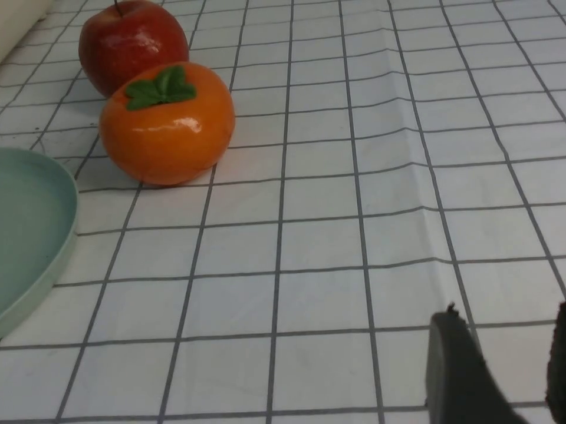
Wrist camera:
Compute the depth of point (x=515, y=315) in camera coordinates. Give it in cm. 25.1 centimeters
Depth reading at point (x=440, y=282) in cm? 27.1 centimeters
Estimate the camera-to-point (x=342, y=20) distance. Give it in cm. 51.4 centimeters
